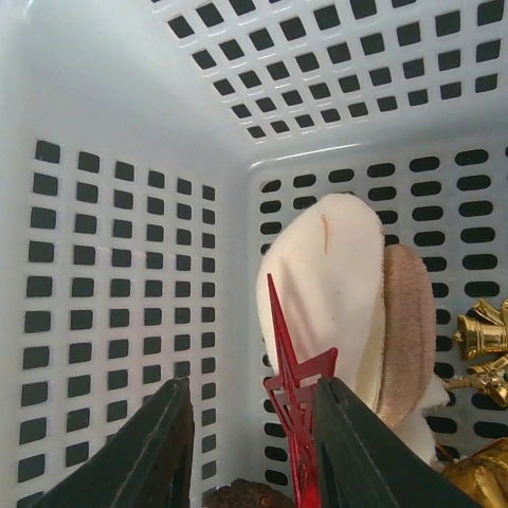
The off-center distance of the basket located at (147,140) from the gripper centerline is four centimetres left.
The forward offset of the basket from the gripper's fingertips along the gripper's axis is eight centimetres.
The gap between the jaw tips and the thin red star-like ornament is about four centimetres.
